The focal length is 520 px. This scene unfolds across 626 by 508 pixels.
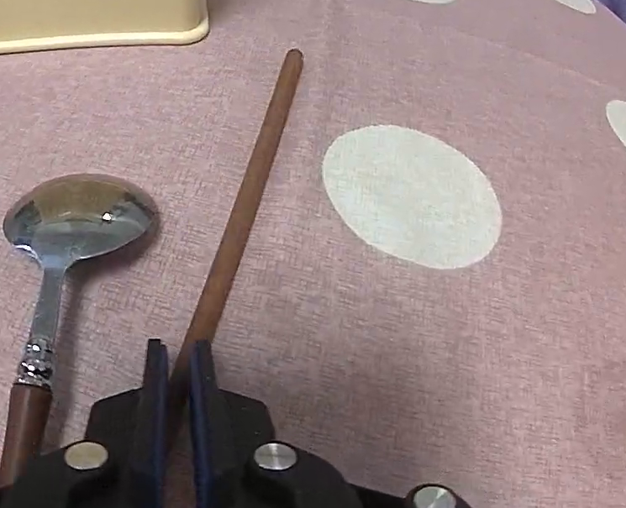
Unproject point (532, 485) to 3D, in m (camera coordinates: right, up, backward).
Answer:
(0.067, -0.065, -0.130)

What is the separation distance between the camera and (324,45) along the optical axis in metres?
0.234

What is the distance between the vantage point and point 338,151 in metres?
0.192

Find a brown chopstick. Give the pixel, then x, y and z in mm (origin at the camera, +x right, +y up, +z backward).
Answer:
[247, 188], at (-21, 21, -165)

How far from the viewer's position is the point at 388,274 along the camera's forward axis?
16.3 cm

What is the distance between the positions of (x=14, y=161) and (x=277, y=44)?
13.3cm

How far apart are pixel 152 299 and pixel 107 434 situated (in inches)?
2.42

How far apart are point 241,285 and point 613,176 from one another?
192 millimetres

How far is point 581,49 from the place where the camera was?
11.96 inches

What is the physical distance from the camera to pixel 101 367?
0.126 metres

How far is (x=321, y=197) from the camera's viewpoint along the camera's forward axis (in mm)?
176

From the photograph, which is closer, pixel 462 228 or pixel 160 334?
pixel 160 334

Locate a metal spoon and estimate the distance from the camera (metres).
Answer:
(71, 230), 0.134 metres

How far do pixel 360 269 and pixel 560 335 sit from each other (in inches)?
2.97

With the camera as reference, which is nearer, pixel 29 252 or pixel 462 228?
pixel 29 252

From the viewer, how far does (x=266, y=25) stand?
23.8 cm

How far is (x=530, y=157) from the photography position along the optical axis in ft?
0.703

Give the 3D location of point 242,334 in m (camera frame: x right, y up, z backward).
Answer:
(-0.019, -0.022, -0.141)
